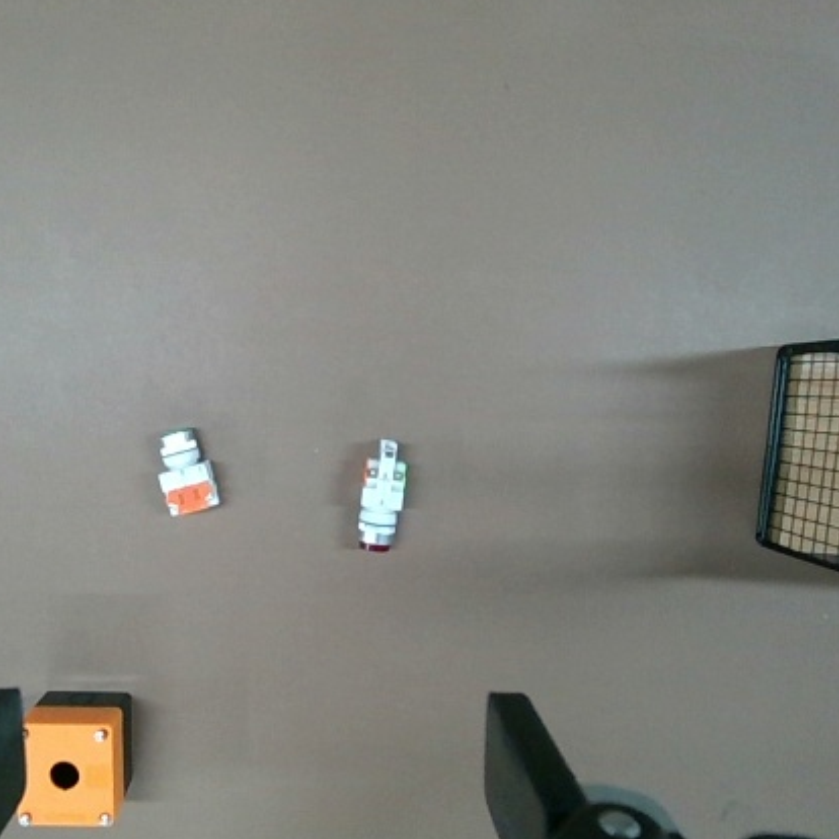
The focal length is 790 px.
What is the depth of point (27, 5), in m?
0.588
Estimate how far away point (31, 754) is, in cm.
57.2
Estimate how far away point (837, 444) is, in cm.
54.5
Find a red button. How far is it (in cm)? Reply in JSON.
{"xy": [382, 497], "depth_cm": 57.9}
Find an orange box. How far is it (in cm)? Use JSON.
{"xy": [75, 760], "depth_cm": 57.1}
